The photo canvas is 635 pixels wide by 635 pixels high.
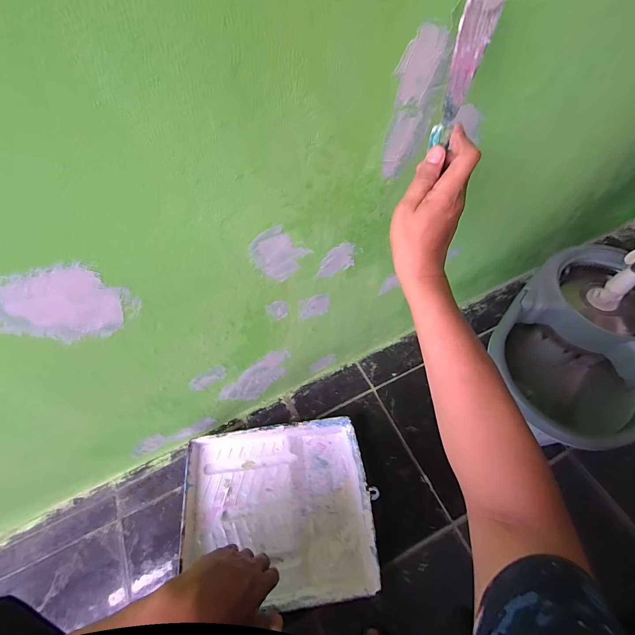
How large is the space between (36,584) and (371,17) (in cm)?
98.3

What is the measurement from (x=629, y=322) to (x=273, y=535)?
0.80 m

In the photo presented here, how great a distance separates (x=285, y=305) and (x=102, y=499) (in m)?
0.59

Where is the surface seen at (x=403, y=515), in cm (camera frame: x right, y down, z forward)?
(17.0, 39.3, 63.6)

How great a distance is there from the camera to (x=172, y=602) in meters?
0.30

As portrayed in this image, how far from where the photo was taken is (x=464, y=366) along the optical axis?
312 mm

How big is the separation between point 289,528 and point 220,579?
12.13 inches

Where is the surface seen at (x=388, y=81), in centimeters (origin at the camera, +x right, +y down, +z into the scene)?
(6.7, -22.2, 30.2)

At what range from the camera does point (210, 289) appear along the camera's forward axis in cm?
40.1

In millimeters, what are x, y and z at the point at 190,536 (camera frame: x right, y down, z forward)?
(-230, 395, 581)

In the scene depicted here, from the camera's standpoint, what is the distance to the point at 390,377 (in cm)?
77.6

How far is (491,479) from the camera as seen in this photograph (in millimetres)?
291

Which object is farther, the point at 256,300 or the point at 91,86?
the point at 256,300

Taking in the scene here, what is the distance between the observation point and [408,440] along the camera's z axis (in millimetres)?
710

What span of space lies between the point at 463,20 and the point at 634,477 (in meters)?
0.84

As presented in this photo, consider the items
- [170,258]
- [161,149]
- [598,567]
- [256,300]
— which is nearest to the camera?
[161,149]

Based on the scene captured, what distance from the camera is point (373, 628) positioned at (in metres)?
0.54

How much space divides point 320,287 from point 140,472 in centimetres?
57.6

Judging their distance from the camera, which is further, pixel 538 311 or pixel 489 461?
pixel 538 311

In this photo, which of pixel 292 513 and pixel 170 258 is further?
pixel 292 513

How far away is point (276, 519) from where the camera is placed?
61.8 centimetres

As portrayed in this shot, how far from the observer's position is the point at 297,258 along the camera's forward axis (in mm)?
434

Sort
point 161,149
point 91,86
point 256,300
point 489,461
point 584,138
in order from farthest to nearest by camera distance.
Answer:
point 584,138 → point 256,300 → point 489,461 → point 161,149 → point 91,86
